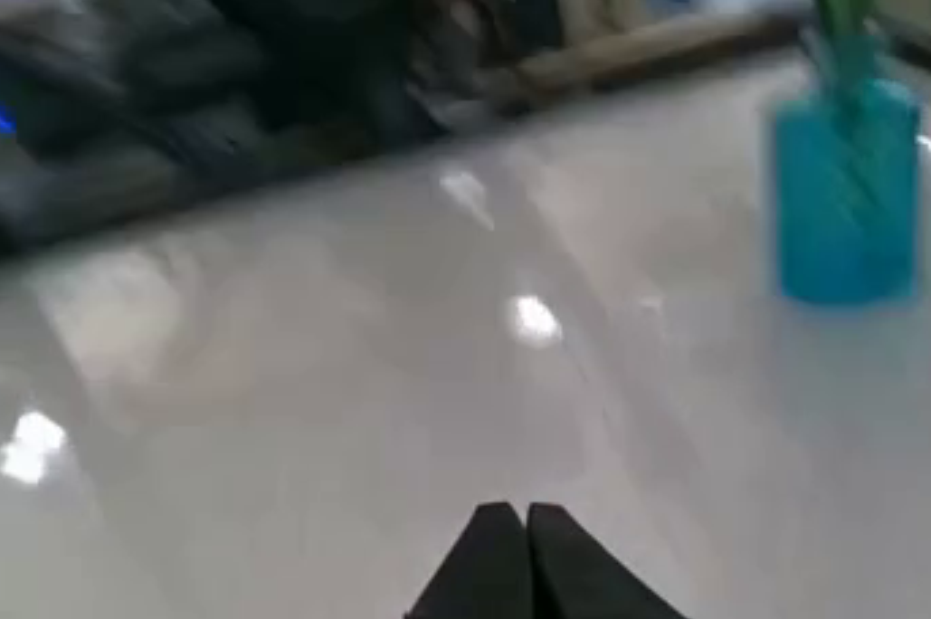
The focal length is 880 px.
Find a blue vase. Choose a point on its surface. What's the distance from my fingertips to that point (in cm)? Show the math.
Where the fingertips would meet: at (524, 545), depth ≈ 10.9 cm
Blue vase: at (848, 126), depth ≈ 34.8 cm
Ahead = object depth − fingertip depth = 34.8 − 10.9 = 23.9 cm
Right of the fingertips ≈ 15.3 cm
Down from the fingertips ≈ -12.7 cm
Straight-line distance = √(ahead² + right² + down²) = √(23.9² + 15.3² + (-12.7)²) = 31.1 cm
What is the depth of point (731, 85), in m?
0.672
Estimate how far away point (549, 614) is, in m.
0.078
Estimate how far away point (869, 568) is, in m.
0.266
